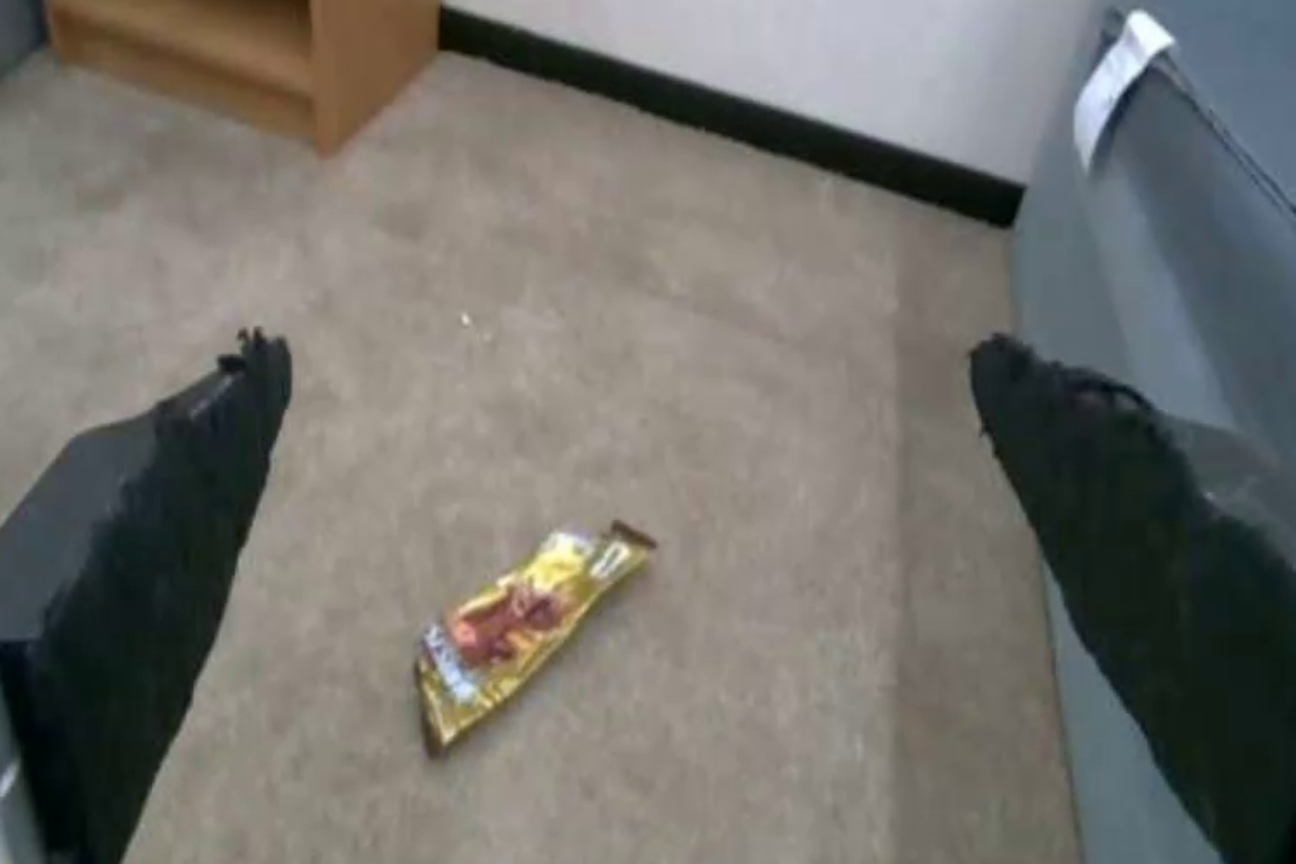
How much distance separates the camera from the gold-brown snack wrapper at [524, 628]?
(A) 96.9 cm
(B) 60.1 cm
(B)
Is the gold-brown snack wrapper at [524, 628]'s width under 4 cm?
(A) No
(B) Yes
(A)
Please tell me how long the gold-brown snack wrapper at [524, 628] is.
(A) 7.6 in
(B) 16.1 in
(A)
